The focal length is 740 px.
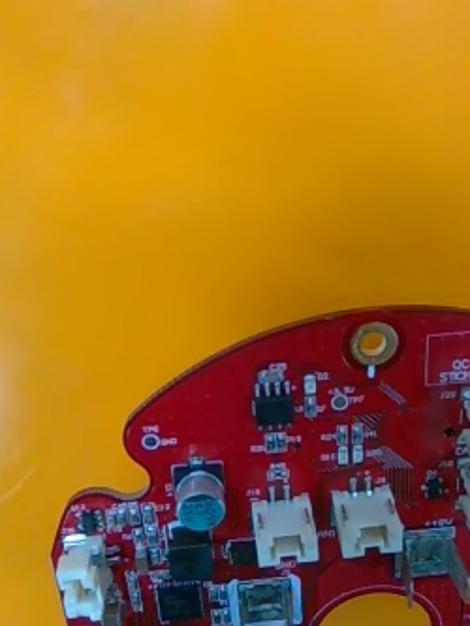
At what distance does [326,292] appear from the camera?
12.6 centimetres

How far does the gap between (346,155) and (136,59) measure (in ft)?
0.118

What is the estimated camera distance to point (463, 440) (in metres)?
0.101

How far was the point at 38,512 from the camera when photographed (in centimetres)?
14.4

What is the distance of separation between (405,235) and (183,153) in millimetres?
38

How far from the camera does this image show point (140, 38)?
113mm

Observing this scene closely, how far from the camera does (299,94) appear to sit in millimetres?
115

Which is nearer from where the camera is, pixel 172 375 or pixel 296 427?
pixel 296 427

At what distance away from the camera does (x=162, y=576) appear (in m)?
0.104

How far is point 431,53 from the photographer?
11.2 cm

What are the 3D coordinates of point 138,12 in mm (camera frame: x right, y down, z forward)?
(-15, -45, 112)

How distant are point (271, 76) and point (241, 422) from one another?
53mm

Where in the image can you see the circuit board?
(403,506)

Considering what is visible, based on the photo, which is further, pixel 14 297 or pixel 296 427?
pixel 14 297

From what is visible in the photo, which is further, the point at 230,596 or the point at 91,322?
the point at 91,322

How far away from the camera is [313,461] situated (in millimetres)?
102

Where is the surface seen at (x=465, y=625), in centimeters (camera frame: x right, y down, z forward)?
(3.5, 4.7, 11.1)

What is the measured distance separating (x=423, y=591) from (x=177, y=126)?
0.264ft
